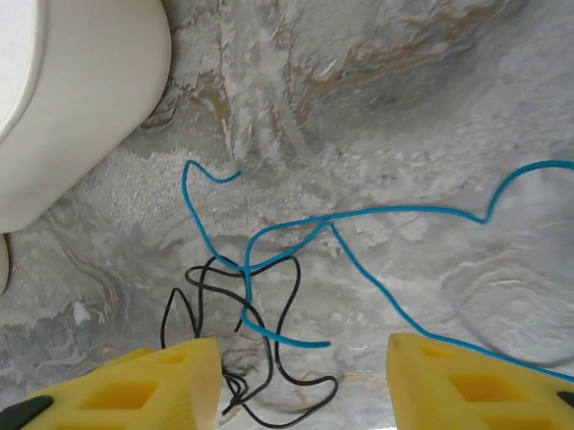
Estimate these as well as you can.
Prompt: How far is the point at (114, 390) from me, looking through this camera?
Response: Around 7.3cm.

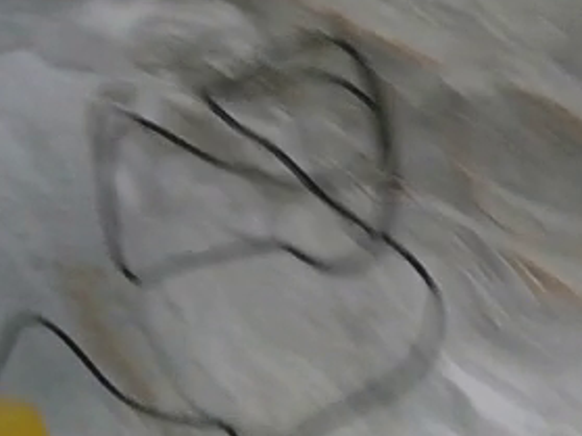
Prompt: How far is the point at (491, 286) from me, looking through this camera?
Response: Around 20.3cm.

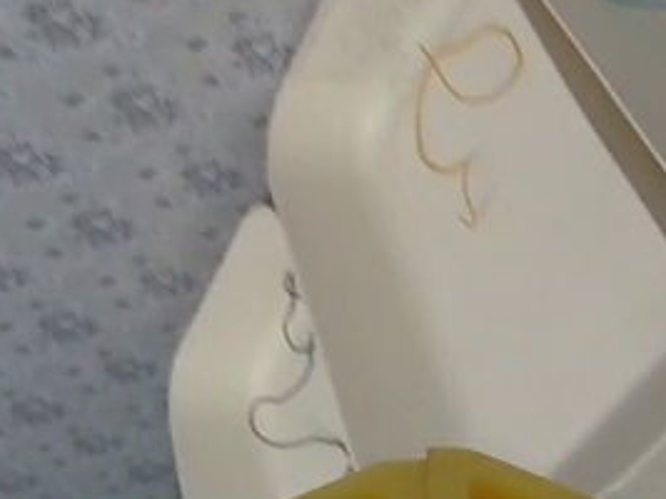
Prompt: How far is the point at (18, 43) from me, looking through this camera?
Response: Around 58.6cm.

